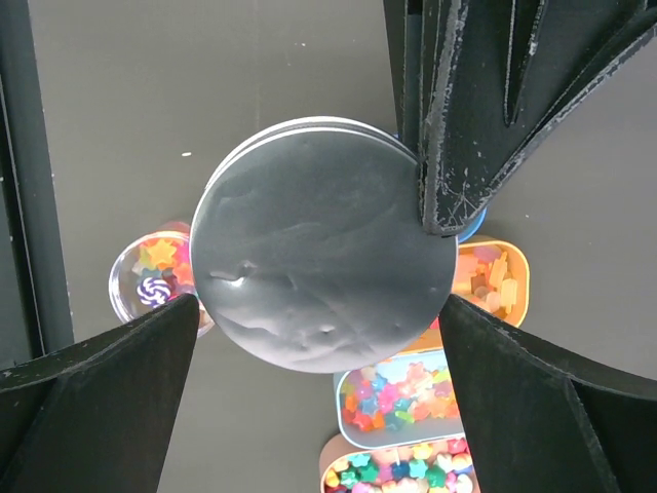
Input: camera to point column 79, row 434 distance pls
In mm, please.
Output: about 76mm
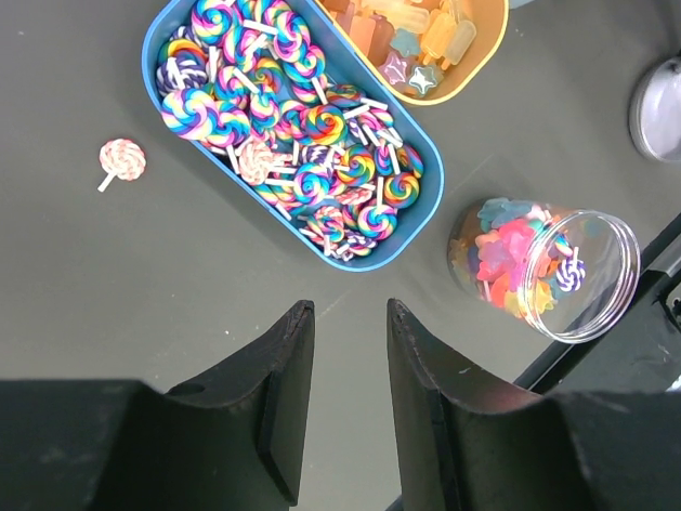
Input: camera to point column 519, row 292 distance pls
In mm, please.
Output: about 271mm
